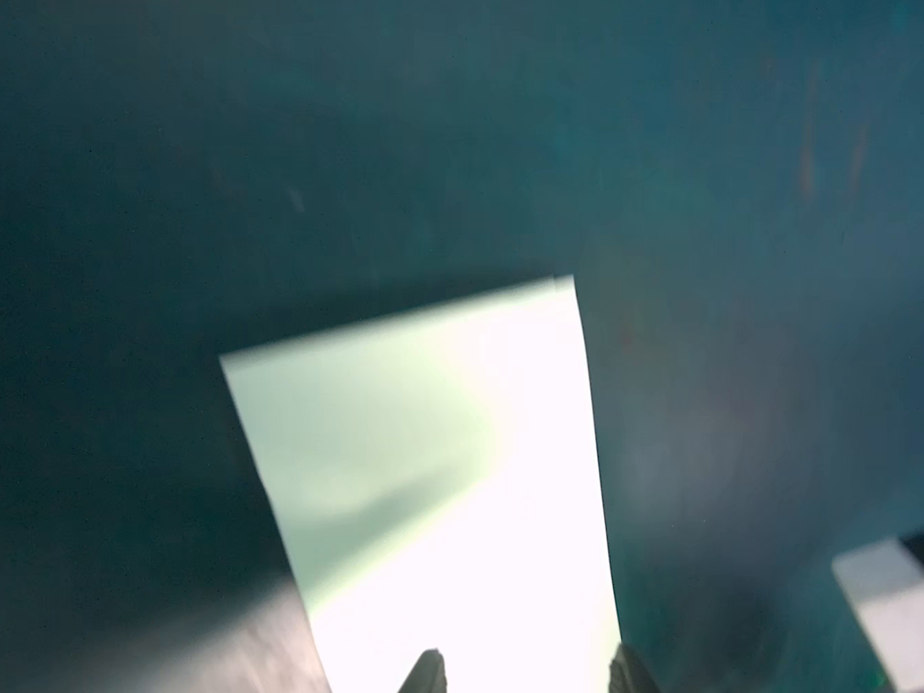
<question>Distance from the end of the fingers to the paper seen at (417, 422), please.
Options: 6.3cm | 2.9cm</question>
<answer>6.3cm</answer>
